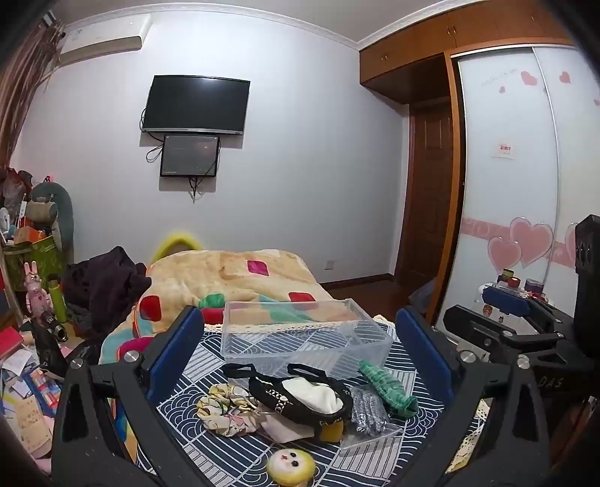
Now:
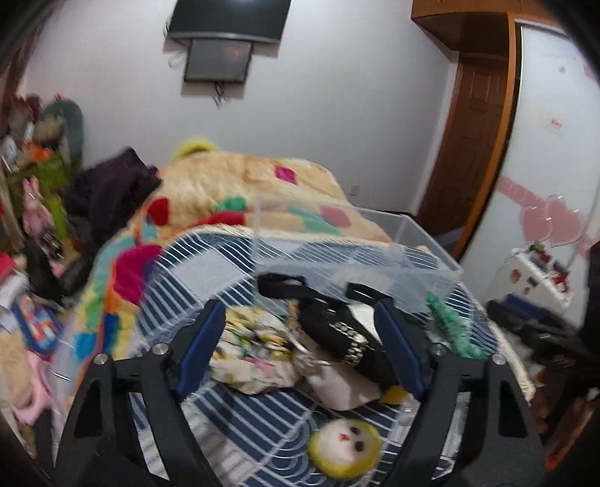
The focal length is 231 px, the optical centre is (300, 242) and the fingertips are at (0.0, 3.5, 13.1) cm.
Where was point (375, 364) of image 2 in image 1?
[295, 413]
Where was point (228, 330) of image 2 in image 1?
[212, 398]
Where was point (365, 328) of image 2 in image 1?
[289, 392]
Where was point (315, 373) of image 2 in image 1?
[264, 420]
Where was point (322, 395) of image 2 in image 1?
[270, 434]
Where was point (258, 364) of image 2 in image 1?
[231, 418]
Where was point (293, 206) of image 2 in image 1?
[263, 298]
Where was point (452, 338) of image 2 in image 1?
[381, 392]
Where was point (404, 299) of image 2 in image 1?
[348, 367]
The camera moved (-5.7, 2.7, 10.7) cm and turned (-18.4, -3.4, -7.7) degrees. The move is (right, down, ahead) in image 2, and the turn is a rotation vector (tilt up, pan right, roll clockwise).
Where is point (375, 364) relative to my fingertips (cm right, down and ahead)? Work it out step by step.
Match in image 1: (295, 413)
Lens distortion: too large to triangulate
Depth by eye ≈ 12.3 cm
Right of the camera ≈ 4.6 cm
Down from the camera ≈ 7.6 cm
Offset = (right, down, depth) - fingertips = (4.6, 7.6, 12.3) - (0.0, 3.5, 13.1) = (4.6, 4.1, -0.8) cm
Between the fingers? no
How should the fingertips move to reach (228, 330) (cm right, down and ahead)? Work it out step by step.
Match in image 1: (212, 398)
Lens distortion: too large to triangulate
Depth by eye ≈ 17.7 cm
Right of the camera ≈ -6.0 cm
Down from the camera ≈ 7.4 cm
Offset = (right, down, depth) - fingertips = (-6.0, 7.4, 17.7) - (0.0, 3.5, 13.1) = (-6.0, 3.9, 4.6) cm
Between the fingers? no
